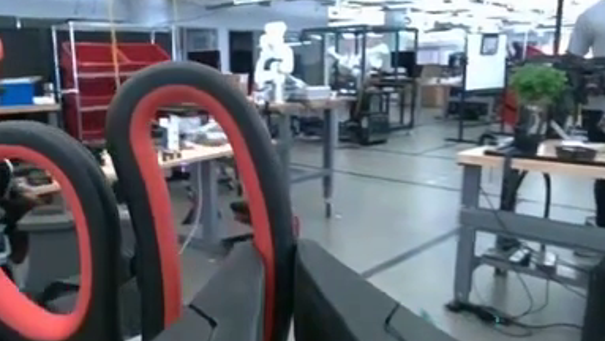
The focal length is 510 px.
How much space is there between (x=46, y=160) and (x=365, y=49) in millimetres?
5728

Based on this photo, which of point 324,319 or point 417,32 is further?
point 417,32

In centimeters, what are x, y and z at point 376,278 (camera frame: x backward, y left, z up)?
(-303.2, -41.2, -62.3)

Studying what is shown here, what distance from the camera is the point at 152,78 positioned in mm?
98

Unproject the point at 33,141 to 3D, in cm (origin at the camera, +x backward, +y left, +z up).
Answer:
(-9.7, 5.4, 0.6)

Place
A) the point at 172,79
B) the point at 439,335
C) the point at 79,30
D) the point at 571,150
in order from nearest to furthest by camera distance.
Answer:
the point at 439,335 → the point at 172,79 → the point at 571,150 → the point at 79,30

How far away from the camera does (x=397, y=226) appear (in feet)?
12.605

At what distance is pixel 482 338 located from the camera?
95.97 inches

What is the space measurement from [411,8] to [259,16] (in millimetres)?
1636

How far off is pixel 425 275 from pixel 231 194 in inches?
67.32

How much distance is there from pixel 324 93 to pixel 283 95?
0.454 m

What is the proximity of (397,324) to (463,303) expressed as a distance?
281.1 cm

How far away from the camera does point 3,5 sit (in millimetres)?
4463

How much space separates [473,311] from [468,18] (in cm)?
385.1

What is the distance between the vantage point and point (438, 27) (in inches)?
224.43

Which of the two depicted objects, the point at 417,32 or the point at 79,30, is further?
the point at 417,32

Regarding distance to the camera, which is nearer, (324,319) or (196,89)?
(324,319)

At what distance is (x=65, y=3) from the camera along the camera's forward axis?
15.926ft

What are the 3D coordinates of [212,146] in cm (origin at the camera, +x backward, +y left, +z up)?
(-314.6, 56.7, 15.2)

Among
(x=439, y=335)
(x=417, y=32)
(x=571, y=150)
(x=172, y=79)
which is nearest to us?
(x=439, y=335)

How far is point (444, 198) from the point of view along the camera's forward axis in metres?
4.516

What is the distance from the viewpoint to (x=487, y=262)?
9.010 feet

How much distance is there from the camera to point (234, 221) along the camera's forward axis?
366.4 cm
